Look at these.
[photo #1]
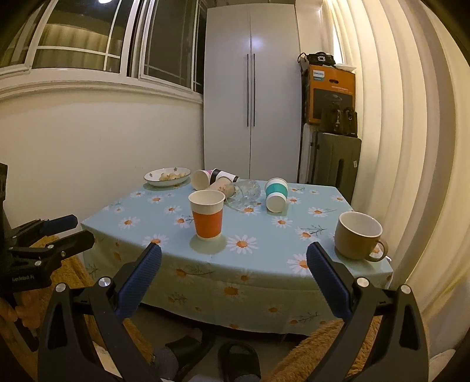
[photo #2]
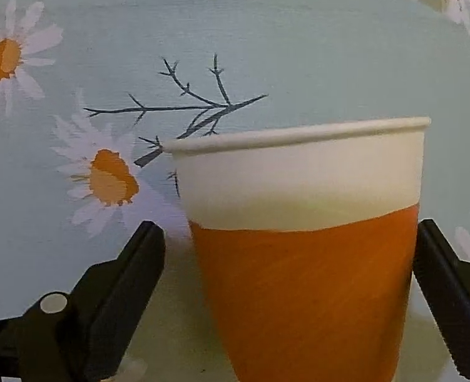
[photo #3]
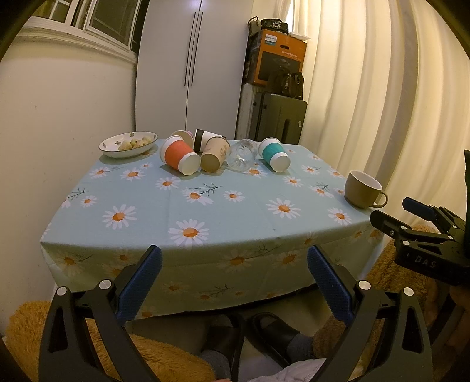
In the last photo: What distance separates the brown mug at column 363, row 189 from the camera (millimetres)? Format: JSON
{"result_mm": 350}

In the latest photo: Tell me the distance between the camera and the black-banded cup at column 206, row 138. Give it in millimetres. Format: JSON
{"result_mm": 494}

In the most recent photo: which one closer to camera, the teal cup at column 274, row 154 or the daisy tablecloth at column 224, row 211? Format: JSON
{"result": "daisy tablecloth"}

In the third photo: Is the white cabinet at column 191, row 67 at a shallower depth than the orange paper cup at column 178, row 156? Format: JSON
{"result": false}

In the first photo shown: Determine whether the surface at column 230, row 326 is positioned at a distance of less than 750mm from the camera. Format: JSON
{"result": true}

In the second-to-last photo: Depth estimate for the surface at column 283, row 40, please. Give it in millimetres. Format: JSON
{"result_mm": 148}

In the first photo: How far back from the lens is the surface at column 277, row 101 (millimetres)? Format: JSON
{"result_mm": 1546}

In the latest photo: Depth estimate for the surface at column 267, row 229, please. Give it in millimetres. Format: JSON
{"result_mm": 289}

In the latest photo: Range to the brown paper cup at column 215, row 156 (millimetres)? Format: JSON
{"result_mm": 403}

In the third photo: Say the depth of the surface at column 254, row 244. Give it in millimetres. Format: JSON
{"result_mm": 268}

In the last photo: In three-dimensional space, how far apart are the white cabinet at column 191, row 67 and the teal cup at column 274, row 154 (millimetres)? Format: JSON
{"result_mm": 1433}

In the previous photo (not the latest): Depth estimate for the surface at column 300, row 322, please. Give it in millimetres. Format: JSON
{"result_mm": 92}

